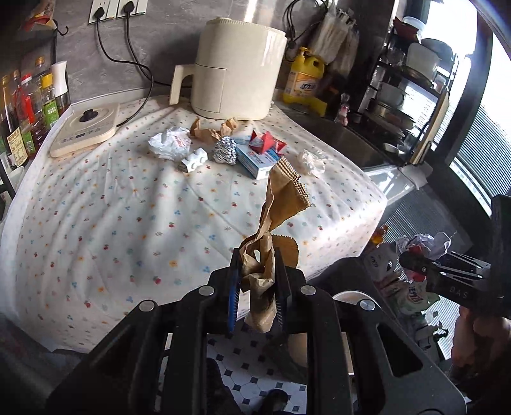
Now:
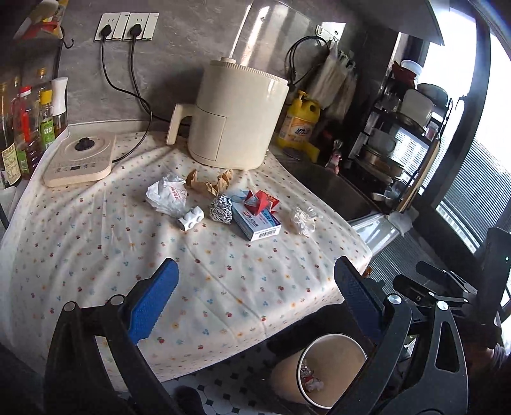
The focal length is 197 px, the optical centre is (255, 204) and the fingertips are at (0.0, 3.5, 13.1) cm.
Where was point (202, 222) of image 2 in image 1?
[206, 164]
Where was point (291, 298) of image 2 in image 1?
[302, 235]
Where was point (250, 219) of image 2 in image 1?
[255, 157]
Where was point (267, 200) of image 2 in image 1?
[272, 140]
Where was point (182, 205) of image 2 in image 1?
[185, 151]
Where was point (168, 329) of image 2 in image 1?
[166, 268]
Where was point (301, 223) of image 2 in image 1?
[309, 164]
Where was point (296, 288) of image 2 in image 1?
[307, 225]
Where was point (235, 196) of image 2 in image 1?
[240, 139]
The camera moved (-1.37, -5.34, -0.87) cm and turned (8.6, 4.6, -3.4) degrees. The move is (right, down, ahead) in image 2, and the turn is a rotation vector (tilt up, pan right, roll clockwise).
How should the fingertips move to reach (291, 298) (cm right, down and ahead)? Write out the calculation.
Same point in image 1: (302, 235)
Lens distortion: too large to triangulate
Estimated depth ≈ 25.5 cm
Right of the camera ≈ 5.2 cm
Down from the camera ≈ 13.4 cm
Offset = (right, down, depth) − fingertips = (5.2, 13.4, 25.5) − (0.0, 3.5, 13.1) = (5.2, 9.9, 12.4) cm
Between the fingers? no
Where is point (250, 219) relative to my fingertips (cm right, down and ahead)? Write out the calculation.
Same point in image 1: (255, 157)
Lens distortion: small
Corrected for the turn = (255, 157) rotated by (-8.6, -4.6, 3.4) degrees = (241, 187)
Disparity in y = 187 − 219 = -32 px
Pixels from centre = 187 − 204 = -17 px
Depth = (focal length × move down − pixels from centre × move ahead) ÷ disparity = (197 × (-5.34) − (-17) × (-0.87)) ÷ (-32) = (-1051.98 − 14.79) ÷ (-32) = -1066.77 ÷ (-32) = 33.3 cm
Right of the camera = (x − centre x) × depth ÷ focal length = (250 − 255) × 33.3 ÷ 197 = -0.8 cm
Down from the camera = (y − centre y) × depth ÷ focal length = (219 − 204) × 33.3 ÷ 197 = 2.5 cm
Offset = (right, down, depth) − fingertips = (-0.8, 2.5, 33.3) − (0.0, 3.5, 13.1) = (-0.8, -1.0, 20.2) cm
Between the fingers? no
